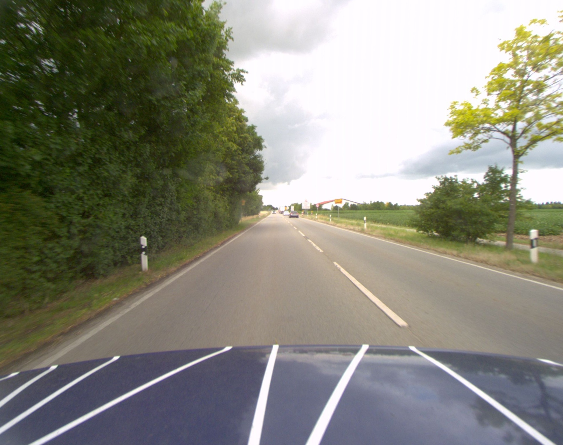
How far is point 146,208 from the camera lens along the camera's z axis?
7.80 meters

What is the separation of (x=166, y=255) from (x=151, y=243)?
4.52ft

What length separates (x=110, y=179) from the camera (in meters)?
5.71

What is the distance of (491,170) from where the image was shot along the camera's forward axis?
392 inches

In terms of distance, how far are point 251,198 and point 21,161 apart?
35723 mm

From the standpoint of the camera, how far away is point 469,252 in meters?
9.85

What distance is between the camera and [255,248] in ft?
39.1

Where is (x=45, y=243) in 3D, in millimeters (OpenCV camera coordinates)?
(-4502, 396, 4954)

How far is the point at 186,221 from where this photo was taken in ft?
38.4

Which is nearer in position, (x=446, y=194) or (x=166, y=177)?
(x=166, y=177)

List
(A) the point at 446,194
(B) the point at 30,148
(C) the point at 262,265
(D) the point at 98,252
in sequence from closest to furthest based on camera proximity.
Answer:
(B) the point at 30,148 < (D) the point at 98,252 < (C) the point at 262,265 < (A) the point at 446,194

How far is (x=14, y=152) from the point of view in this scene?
3.87 m

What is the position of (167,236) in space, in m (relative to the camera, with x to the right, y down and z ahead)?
(-4.11, 0.49, 9.42)

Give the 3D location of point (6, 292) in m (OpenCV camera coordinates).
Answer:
(-4.27, 1.07, 4.05)

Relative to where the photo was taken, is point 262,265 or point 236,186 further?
point 236,186

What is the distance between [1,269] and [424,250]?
39.0 ft

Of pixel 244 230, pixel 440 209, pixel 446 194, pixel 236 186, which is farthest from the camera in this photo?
pixel 244 230

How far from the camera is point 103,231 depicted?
17.8 feet

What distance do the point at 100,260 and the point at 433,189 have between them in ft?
38.3

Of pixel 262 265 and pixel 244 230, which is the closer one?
pixel 262 265

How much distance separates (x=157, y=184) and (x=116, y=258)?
2.32 metres

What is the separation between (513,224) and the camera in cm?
876

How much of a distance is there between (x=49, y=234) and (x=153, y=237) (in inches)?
154
